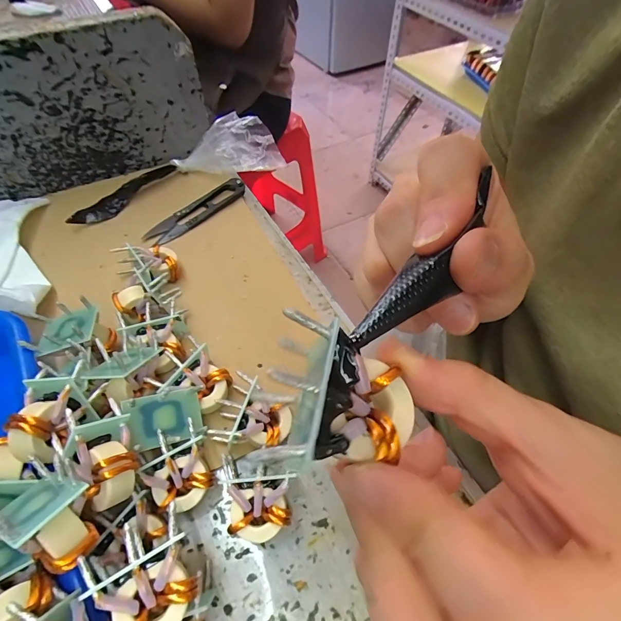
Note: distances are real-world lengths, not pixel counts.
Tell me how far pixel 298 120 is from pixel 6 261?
802 millimetres

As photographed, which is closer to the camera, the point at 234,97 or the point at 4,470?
the point at 4,470

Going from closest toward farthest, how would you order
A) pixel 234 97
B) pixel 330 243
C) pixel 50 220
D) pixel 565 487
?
pixel 565 487 < pixel 50 220 < pixel 234 97 < pixel 330 243

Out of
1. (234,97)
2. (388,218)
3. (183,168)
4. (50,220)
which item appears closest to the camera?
(388,218)

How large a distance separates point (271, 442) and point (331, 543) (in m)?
0.06

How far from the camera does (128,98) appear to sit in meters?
0.32

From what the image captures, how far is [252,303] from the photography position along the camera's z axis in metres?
0.28

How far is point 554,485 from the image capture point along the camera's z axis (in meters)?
0.10

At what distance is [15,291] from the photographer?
0.24 metres

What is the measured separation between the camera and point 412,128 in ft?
5.81

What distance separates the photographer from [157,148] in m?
0.36

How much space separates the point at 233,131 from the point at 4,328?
24.7 centimetres

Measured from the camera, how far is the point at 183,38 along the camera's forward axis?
30.9cm

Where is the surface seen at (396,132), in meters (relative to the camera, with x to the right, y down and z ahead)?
(0.321, -0.662, 1.368)

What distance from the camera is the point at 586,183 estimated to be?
0.19 metres

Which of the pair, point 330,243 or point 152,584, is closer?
point 152,584

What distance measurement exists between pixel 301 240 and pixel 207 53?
0.61m

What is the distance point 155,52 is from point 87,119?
3.23 inches

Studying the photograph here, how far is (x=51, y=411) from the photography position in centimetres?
17.0

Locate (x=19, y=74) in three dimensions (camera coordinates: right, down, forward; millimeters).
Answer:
(-217, -176, 274)

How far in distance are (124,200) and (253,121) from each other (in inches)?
5.48

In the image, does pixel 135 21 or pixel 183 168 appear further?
pixel 183 168

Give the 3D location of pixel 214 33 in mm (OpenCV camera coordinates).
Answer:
(-151, -437, 579)
